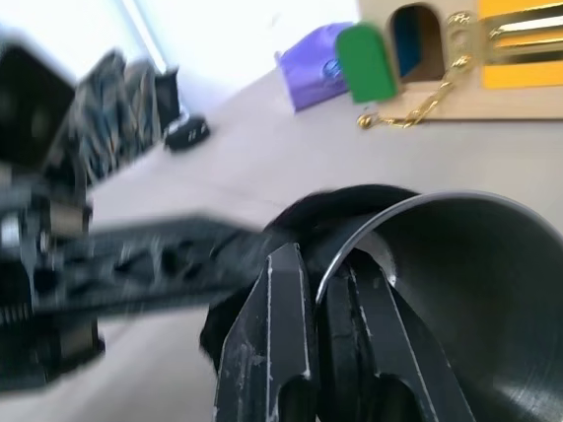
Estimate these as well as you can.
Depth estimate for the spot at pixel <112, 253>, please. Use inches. 4 in
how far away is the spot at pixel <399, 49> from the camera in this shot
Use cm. 37 cm
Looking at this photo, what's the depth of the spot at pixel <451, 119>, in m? 0.38 m
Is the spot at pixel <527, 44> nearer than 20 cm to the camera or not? No
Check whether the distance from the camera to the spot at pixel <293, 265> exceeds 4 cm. Yes
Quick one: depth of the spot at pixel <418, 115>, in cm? 39 cm
